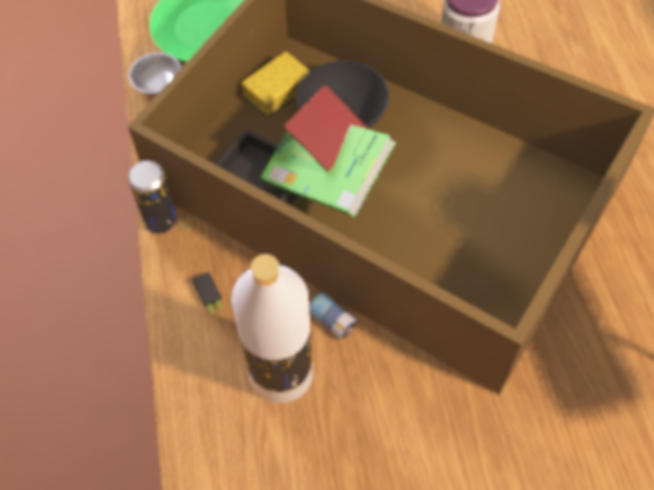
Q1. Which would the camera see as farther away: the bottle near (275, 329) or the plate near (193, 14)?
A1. plate

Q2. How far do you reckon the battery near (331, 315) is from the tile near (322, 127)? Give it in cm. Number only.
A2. 27

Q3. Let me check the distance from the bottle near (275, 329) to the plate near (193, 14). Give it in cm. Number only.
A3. 78

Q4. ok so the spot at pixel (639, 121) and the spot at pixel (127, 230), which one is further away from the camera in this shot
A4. spot at pixel (127, 230)

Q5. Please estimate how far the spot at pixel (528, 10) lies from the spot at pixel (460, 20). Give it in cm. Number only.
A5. 23

